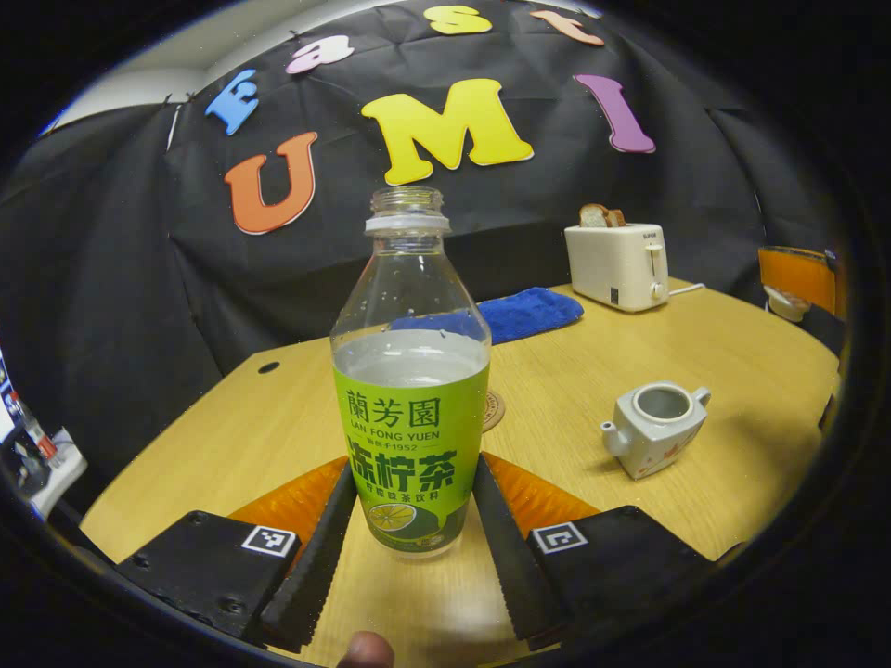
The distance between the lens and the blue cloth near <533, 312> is 44.7 cm.
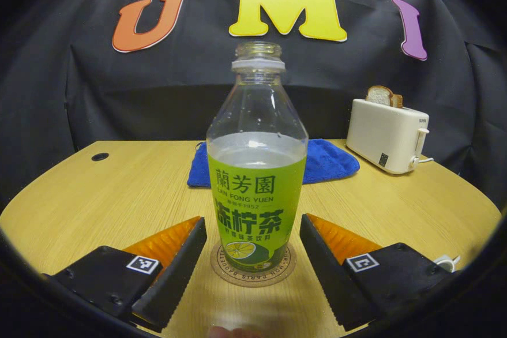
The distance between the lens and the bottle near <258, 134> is 8.8 cm.
